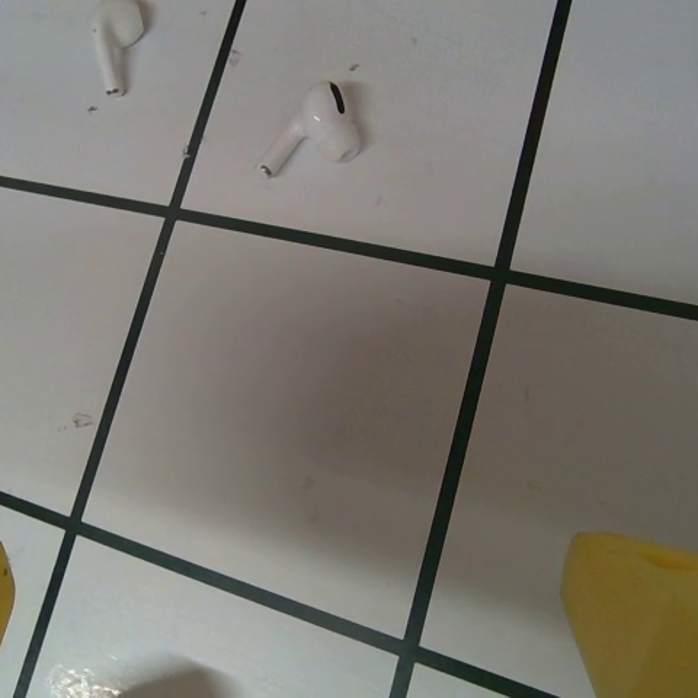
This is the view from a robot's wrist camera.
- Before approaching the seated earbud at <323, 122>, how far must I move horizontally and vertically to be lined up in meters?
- 0.012 m right, 0.059 m up.
